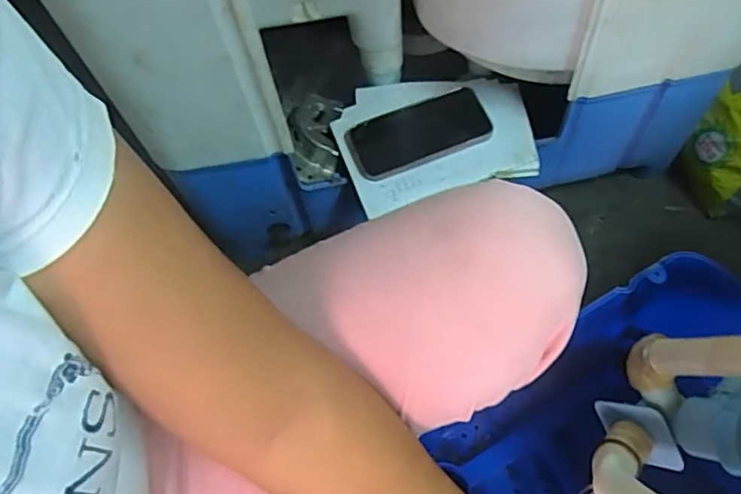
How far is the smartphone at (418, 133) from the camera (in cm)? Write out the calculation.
Opposite edges: (353, 158), (483, 108)
True span across the line of sight ≈ 16.8 cm
Span in the image = √((483 − 353)² + (158 − 108)²) = 139 px
Focal length ≈ 590 px
Depth = focal length × true span / span in the image = 590 × 16.8 / 139 = 71.3 cm
